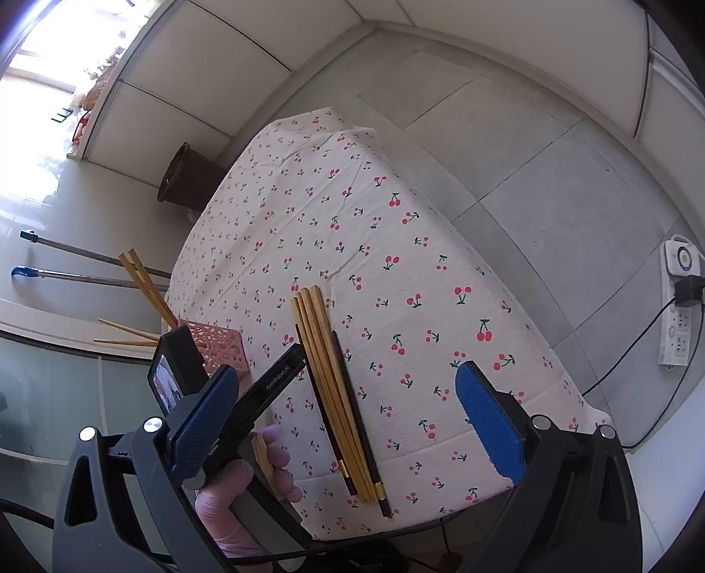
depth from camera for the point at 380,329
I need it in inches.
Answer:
9.7 in
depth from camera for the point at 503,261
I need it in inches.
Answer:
16.9 in
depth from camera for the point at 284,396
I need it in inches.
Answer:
11.7 in
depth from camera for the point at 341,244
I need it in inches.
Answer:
11.6 in
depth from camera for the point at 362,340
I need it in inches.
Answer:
10.0 in
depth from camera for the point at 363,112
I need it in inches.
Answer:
28.2 in
